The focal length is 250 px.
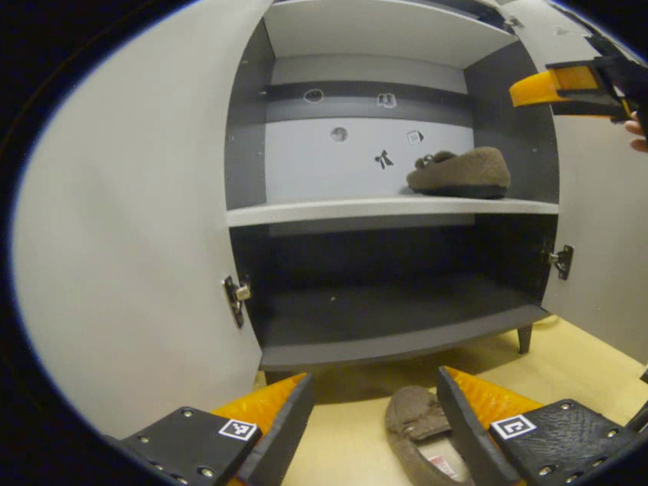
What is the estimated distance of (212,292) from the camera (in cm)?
17.6

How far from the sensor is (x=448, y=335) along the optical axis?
0.215 meters

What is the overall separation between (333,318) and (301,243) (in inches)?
6.97

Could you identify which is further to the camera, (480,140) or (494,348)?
(480,140)

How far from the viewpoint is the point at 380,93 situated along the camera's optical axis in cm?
41.6

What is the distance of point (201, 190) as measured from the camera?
17.2 centimetres

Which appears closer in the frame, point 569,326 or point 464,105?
point 569,326

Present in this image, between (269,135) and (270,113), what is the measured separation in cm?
5.5

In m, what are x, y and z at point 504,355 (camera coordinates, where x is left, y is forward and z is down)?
(-0.250, 0.243, 0.185)

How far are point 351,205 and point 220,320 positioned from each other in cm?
15.4

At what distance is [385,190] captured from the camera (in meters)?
0.483

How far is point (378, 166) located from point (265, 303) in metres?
0.361

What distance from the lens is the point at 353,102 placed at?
420 millimetres

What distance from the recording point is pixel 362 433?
0.181m

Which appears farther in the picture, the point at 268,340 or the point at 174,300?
the point at 268,340

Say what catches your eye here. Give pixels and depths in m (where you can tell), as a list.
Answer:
- bottom shelf [383, 310]: 0.292 m
- floor [566, 364]

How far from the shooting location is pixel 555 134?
21.5cm

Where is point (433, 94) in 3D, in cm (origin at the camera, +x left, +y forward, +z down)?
(-22.8, 41.8, -39.4)
